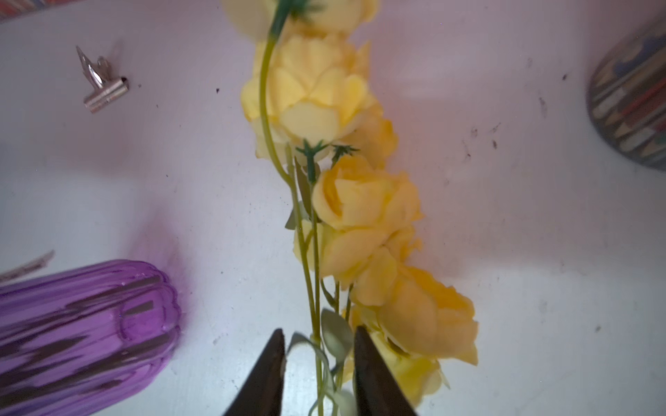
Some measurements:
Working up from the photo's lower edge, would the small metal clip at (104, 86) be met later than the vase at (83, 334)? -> yes
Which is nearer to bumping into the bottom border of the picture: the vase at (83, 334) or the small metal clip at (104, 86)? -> the vase
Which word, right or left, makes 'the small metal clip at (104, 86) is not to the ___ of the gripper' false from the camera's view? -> left
